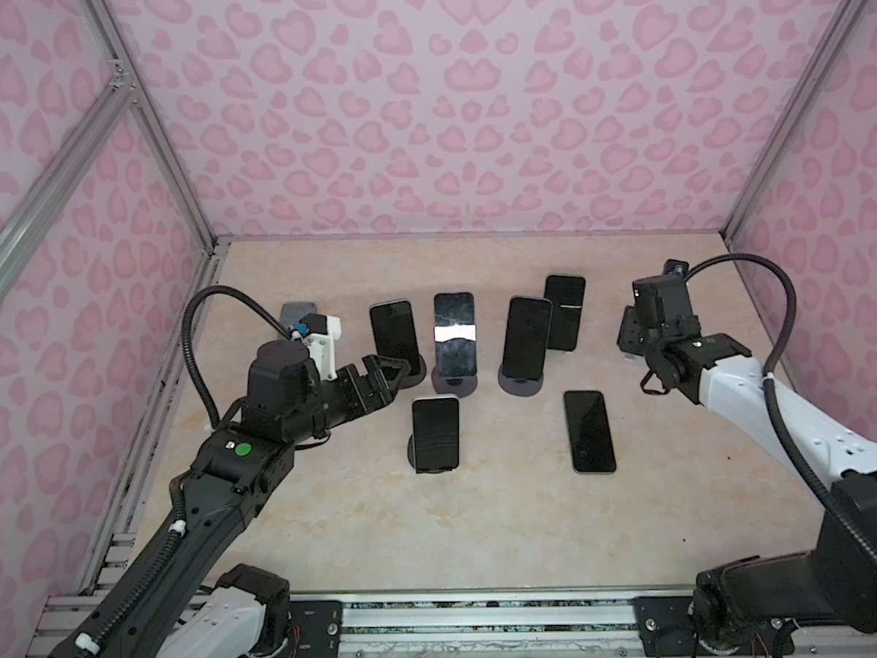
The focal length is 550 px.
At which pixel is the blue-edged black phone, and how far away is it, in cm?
(528, 324), 92.0 cm
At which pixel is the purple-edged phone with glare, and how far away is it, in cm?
(455, 331), 94.1 cm
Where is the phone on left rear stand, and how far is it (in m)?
(394, 326), 0.913 m
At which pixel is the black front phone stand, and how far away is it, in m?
(417, 470), 0.861 m
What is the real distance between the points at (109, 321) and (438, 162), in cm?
66.7
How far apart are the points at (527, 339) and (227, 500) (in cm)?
54.0
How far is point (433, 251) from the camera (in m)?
1.205
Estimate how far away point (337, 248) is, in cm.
121.8
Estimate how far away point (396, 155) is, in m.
1.105
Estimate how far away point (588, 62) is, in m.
0.969
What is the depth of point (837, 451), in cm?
47.2
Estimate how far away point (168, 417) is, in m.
0.975
